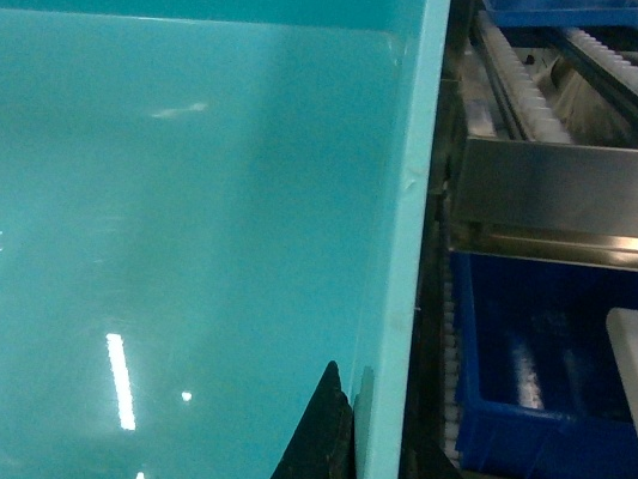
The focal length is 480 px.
(1) So which is further, the point at x=99, y=255 or the point at x=468, y=390?
Options: the point at x=99, y=255 | the point at x=468, y=390
Solution: the point at x=468, y=390
(2) The point at x=382, y=467 and the point at x=220, y=299: which one is nearer to the camera?
Options: the point at x=382, y=467 | the point at x=220, y=299
Solution: the point at x=382, y=467
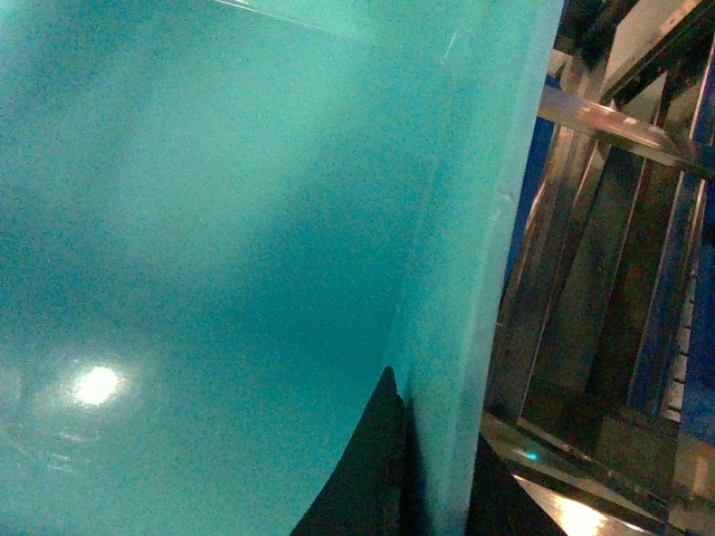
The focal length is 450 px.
(3) So which is further, the point at x=181, y=46 or the point at x=408, y=453?
Options: the point at x=408, y=453 | the point at x=181, y=46
Solution: the point at x=181, y=46
